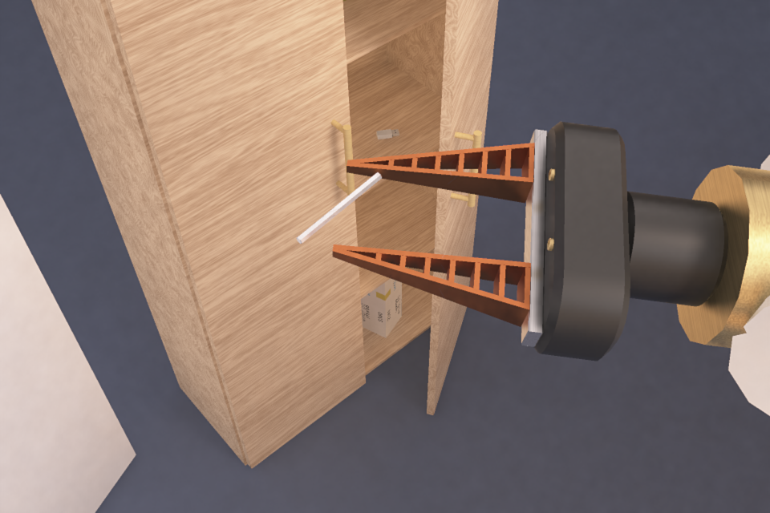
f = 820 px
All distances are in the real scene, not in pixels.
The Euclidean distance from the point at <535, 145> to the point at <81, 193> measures 6.0 ft.
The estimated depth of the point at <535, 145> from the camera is 1.2 ft.
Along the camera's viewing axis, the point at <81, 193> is 6.6 ft out.
